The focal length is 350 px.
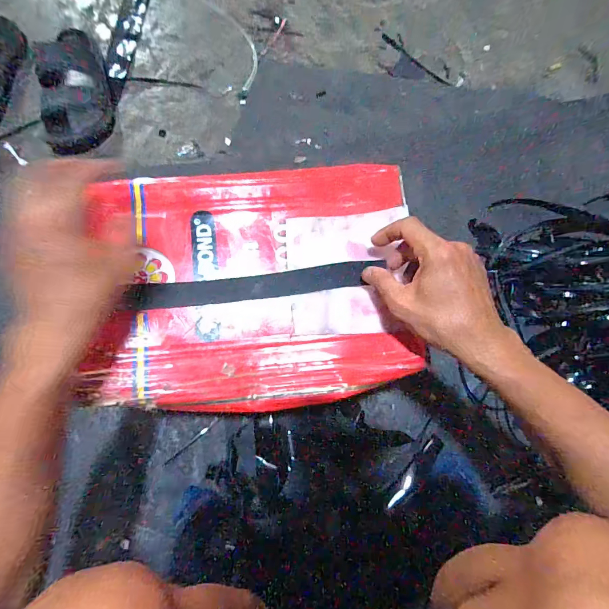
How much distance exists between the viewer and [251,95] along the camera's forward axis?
70.6 centimetres

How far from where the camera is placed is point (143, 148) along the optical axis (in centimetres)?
64.8

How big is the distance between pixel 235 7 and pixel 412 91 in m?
0.442

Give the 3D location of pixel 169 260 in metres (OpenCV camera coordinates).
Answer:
(-0.144, -0.047, 0.374)

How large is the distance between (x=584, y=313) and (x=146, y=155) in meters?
0.777

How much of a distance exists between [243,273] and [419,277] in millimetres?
186

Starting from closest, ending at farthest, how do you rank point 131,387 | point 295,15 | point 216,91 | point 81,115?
1. point 131,387
2. point 81,115
3. point 216,91
4. point 295,15

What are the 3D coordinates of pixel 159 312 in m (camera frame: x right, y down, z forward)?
(-0.148, 0.008, 0.357)

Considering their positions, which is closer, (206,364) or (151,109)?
(206,364)

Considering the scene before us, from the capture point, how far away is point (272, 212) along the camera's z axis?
15.45 inches

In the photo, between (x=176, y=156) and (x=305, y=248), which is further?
(x=176, y=156)

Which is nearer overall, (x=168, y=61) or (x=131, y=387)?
(x=131, y=387)

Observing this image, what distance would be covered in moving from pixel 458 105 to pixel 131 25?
696 millimetres

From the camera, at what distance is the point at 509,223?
592 millimetres

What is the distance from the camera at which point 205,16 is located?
0.767 meters

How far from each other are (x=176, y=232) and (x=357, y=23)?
2.336 feet

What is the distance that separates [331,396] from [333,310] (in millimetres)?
90

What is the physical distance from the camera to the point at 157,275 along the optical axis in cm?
36.7

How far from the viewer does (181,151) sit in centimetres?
65.2

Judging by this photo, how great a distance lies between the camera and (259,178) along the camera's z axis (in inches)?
15.49

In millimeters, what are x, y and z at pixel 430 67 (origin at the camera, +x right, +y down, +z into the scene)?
(265, -499, 735)

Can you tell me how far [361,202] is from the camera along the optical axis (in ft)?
1.276

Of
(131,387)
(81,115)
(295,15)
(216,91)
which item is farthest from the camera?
(295,15)
